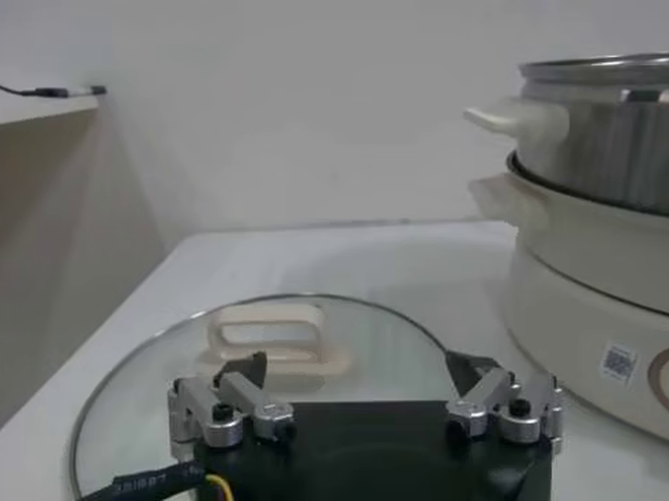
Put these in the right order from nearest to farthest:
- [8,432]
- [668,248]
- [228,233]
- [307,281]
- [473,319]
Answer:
[668,248]
[8,432]
[473,319]
[307,281]
[228,233]

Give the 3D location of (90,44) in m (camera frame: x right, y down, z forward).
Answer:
(-0.325, -0.274, 0.593)

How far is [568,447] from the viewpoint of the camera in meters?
0.279

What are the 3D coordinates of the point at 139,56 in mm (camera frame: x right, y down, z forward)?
(-260, -259, 595)

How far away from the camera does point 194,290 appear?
20.07 inches

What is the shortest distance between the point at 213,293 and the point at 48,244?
382 millimetres

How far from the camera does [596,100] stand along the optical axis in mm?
249

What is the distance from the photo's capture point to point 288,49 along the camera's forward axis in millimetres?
584

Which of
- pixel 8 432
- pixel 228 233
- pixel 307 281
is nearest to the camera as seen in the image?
pixel 8 432

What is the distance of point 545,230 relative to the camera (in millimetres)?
302

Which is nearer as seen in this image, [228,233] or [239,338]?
[239,338]

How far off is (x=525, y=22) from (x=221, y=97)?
40.3 centimetres

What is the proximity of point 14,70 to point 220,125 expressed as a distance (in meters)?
0.290

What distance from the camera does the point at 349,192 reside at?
65.3cm

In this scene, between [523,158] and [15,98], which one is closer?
[523,158]

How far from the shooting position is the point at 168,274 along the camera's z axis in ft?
1.819

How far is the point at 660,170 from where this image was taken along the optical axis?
22.9 centimetres

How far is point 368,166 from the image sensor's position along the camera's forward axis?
63.8cm

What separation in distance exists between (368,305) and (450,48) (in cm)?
35.6

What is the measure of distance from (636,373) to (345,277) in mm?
304

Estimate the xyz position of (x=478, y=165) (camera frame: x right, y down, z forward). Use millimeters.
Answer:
(203, -119, 629)

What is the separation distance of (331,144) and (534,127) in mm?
382

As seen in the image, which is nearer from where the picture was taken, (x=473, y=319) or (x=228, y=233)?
(x=473, y=319)
